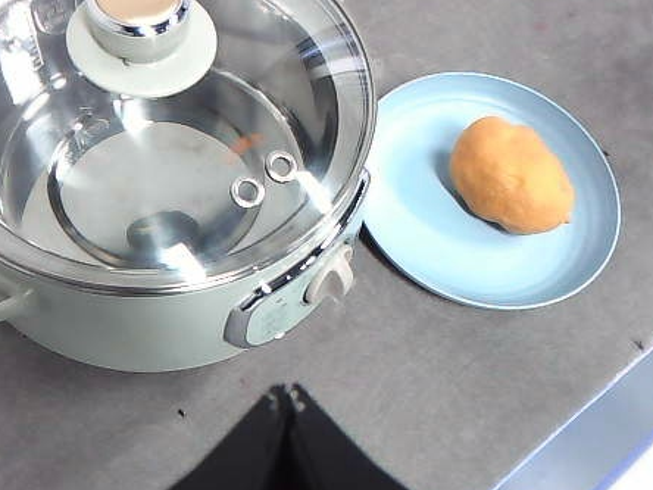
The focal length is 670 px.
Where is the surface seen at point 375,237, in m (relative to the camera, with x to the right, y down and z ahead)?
(0.034, -0.005, 0.468)

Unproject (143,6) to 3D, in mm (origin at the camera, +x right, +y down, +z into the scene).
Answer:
(-81, -105, 295)

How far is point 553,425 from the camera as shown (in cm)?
44.3

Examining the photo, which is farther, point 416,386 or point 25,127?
point 416,386

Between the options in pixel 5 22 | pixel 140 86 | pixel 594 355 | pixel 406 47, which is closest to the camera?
pixel 140 86

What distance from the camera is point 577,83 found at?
585mm

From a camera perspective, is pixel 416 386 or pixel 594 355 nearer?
pixel 416 386

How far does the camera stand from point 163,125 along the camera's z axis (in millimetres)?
432

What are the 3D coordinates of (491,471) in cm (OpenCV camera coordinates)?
(10.4, 14.2, 42.2)

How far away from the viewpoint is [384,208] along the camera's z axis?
1.613 feet

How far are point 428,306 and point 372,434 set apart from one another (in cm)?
10.0

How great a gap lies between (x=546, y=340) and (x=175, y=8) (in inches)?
12.86

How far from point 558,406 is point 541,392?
0.044 feet

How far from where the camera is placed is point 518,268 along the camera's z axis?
48.7 centimetres

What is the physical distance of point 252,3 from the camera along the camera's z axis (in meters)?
0.41

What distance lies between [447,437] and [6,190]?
308 millimetres

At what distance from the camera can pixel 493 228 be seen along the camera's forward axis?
500 millimetres

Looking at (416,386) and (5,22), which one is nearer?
(5,22)

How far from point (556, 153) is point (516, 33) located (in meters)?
0.13

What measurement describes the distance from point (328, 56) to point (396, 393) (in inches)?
8.46

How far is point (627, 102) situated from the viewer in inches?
22.98

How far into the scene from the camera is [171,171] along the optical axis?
16.52 inches

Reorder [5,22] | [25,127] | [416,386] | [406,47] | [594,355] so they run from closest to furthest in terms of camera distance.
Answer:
1. [5,22]
2. [25,127]
3. [416,386]
4. [594,355]
5. [406,47]
